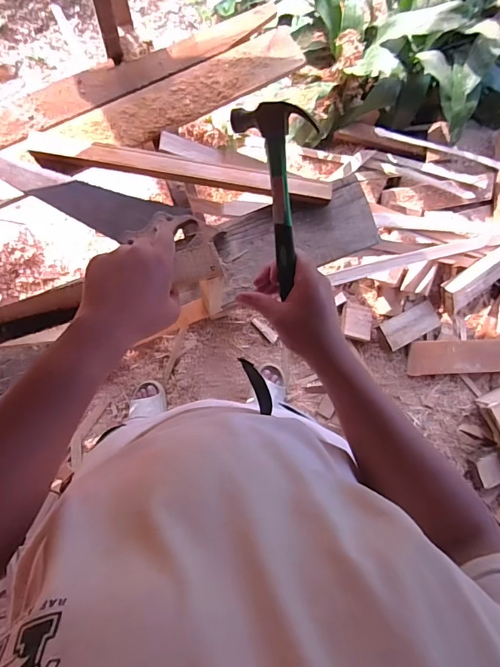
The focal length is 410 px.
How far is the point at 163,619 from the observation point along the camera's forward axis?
7.98 inches

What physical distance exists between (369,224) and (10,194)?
715 millimetres

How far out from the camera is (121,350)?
41.5 cm

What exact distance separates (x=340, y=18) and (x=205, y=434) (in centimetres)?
122.6

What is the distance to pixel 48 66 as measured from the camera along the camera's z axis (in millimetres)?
2018

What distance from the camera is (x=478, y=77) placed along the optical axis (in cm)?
119.1

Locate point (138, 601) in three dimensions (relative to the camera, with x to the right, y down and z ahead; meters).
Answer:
(-0.058, 0.139, 0.212)

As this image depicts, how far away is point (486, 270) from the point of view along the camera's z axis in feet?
4.710

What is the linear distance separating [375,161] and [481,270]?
0.530 meters

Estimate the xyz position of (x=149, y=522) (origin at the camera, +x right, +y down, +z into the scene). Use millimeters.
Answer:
(-68, 128, 277)

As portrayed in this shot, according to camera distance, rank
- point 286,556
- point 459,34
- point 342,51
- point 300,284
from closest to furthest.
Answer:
point 286,556 → point 300,284 → point 342,51 → point 459,34

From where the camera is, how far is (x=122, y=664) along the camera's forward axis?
0.596ft

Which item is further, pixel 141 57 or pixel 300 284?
pixel 141 57

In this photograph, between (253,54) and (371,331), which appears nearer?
(253,54)

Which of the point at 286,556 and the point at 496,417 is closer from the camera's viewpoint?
the point at 286,556

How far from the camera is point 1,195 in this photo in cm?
77.9

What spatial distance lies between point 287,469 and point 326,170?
1.291 metres

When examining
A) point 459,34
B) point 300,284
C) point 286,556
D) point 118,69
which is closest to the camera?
point 286,556

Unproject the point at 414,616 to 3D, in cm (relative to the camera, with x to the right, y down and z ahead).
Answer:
(8.5, 14.6, 21.1)

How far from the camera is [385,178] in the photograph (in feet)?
4.554

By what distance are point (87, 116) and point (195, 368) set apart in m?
0.832

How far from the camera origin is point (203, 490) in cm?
30.5

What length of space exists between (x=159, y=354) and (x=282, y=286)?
38.34 inches
